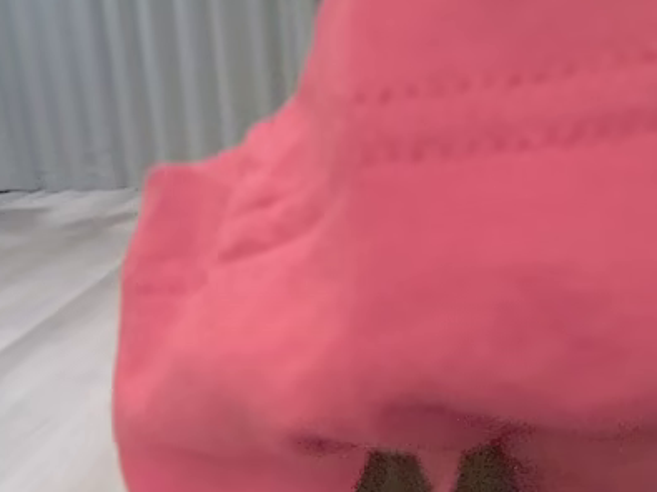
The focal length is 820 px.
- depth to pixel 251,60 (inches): 150.3
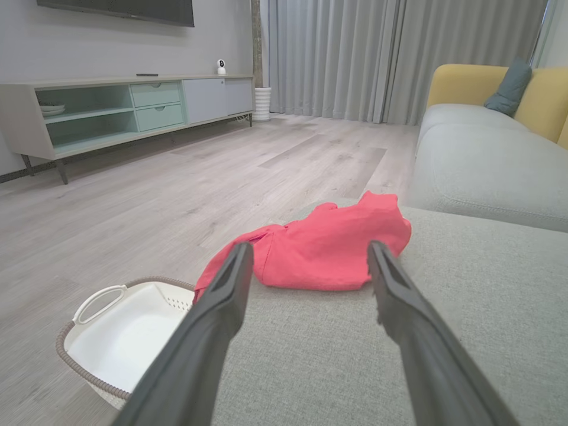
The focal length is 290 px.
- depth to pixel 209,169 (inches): 74.8
